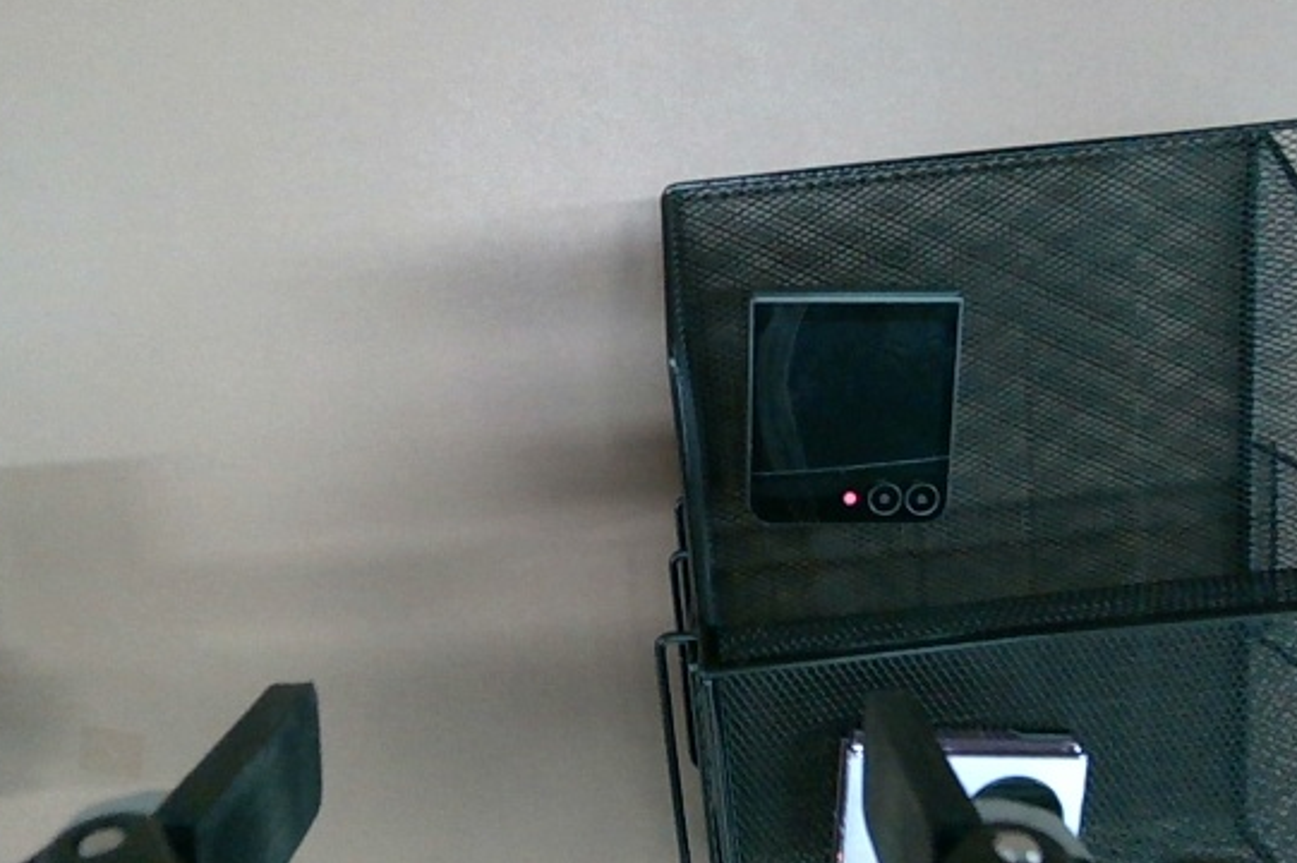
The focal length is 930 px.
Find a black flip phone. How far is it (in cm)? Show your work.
Pixel: (852, 408)
Opposite edges: (854, 296), (854, 521)
Size in pixels = 521 - 296 = 225 px
True size ~ 8.1 cm
Distance = focal length * true size / size in pixels = 930 * 8.1 / 225 = 33.5 cm
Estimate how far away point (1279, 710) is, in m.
0.40
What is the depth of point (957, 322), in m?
0.32
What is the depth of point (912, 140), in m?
0.39
